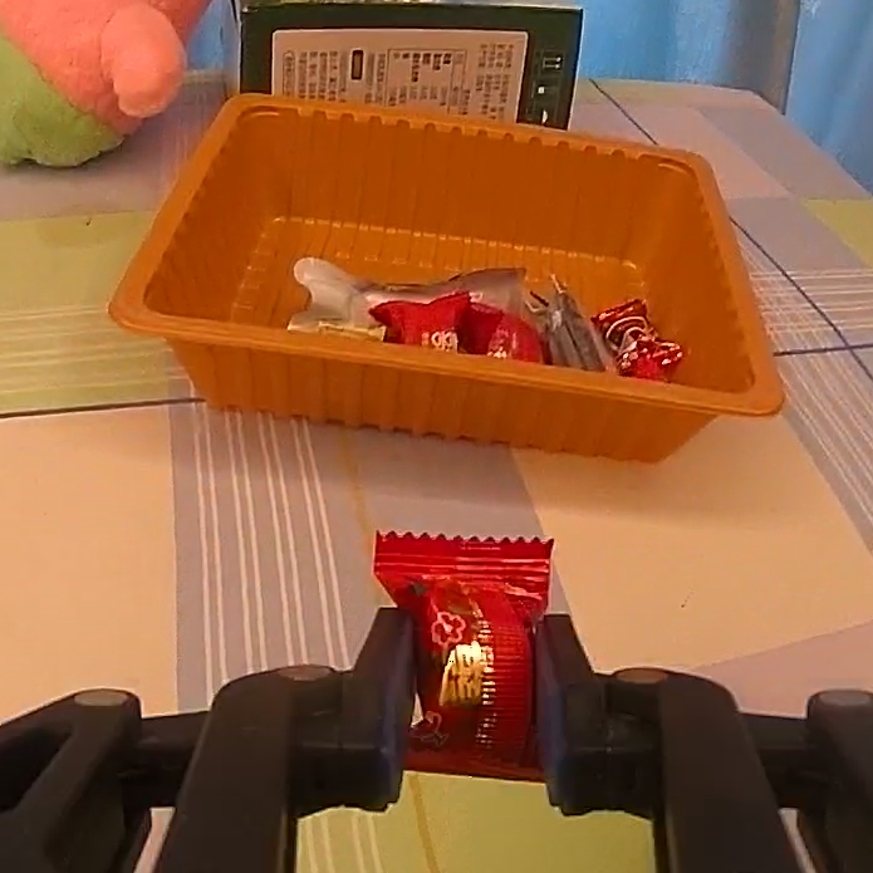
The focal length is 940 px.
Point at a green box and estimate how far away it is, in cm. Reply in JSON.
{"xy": [451, 33], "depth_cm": 51.7}
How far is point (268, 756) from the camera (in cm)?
8.2
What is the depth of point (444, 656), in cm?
14.4
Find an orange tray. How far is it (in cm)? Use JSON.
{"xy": [374, 191], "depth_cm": 51.7}
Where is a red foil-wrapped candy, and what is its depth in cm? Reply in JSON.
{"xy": [472, 599], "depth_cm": 15.6}
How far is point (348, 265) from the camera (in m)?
0.500
